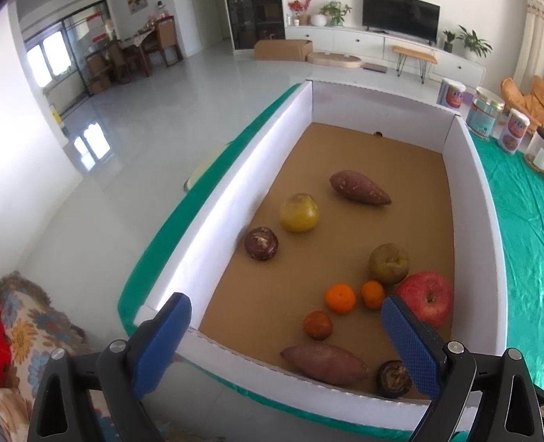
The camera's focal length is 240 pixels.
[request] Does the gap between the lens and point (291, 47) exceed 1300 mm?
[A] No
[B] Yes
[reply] [B]
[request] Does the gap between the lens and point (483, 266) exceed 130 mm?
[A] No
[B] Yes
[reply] [B]
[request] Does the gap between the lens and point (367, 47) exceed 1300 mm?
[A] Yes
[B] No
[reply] [A]
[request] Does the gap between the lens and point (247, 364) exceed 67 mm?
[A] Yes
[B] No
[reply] [A]
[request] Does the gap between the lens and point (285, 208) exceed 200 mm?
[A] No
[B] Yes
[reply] [B]
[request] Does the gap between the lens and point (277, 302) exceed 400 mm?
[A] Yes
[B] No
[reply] [B]
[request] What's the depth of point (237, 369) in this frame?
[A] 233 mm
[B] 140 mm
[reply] [B]
